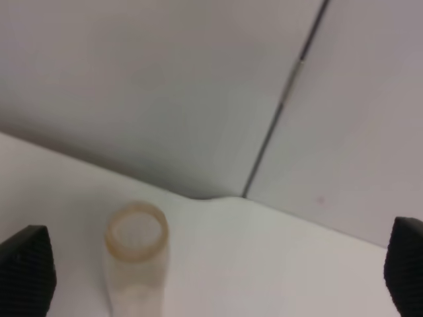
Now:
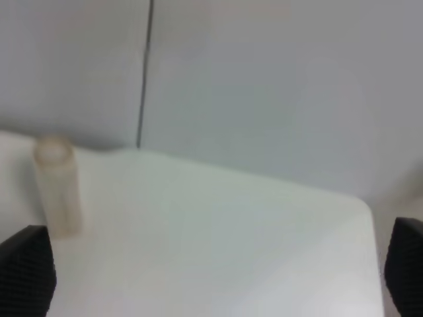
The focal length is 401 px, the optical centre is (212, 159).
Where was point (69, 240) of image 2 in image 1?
out of view
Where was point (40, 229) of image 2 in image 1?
on the gripper
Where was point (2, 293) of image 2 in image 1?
on the gripper
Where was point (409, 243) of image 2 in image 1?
on the gripper
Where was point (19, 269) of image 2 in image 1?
on the gripper
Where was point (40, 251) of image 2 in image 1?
on the gripper
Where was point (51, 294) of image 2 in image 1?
on the gripper
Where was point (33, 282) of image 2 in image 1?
on the gripper
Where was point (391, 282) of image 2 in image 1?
on the gripper
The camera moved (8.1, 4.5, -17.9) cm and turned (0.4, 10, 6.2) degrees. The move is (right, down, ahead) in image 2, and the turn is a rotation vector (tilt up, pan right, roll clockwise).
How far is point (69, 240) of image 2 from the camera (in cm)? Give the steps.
In image 1: out of view, so can't triangulate
Estimated depth ≈ 50.9 cm
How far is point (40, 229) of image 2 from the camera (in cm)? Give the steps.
In image 1: it moves with the camera, so can't triangulate
Estimated depth ≈ 11.0 cm
